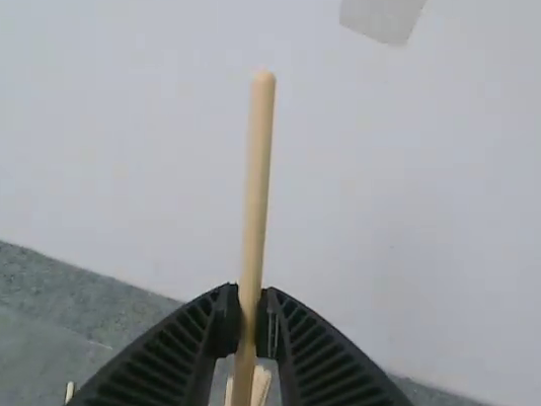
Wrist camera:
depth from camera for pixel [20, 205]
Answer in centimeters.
About 53.1 centimeters from the camera.
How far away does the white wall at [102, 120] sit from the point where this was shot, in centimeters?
The camera is 45.1 centimeters from the white wall at [102, 120].
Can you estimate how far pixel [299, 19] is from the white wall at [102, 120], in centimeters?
Roughly 21.5 centimeters.
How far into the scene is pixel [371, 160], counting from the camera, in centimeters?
The camera is 41.1 centimeters from pixel [371, 160].
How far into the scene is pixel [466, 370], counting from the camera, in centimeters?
51.7 centimeters, roughly.
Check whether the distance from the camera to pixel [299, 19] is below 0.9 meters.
yep
